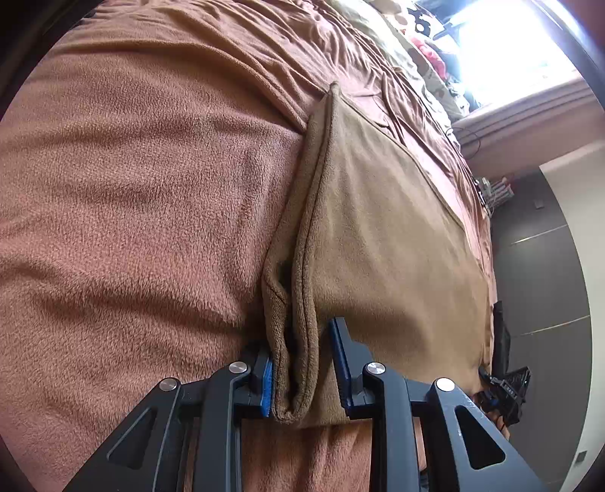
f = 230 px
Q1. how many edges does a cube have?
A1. A cube has 12 edges.

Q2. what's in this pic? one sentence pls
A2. A wide-angle view of a black two-jaw gripper at the edge of a folded brown cloth lying on a pinkish-brown fuzzy cover, with a bright window in the background.

Q3. What's the distance between the rust-brown blanket at x=143, y=197 and point x=243, y=345?
A3. 8.3 cm.

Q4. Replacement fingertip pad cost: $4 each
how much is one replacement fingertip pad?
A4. One replacement fingertip pad costs $4.

Q5. Taking depth into account, what's the distance between point x=359, y=408 and point x=195, y=223?
A5. 10.2 cm.

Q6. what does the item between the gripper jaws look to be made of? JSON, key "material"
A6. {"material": "soft fleece-like fabric"}

Q7. How far is point x=199, y=348 from where the picture was taken?
A7. 8.5 cm.

Q8. How far is point x=424, y=345 beyond the rust-brown blanket at x=143, y=197 as seen from the camera?
A8. 9.8 cm.

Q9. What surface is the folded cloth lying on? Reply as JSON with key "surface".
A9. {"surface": "pinkish-brown fuzzy fabric cover"}

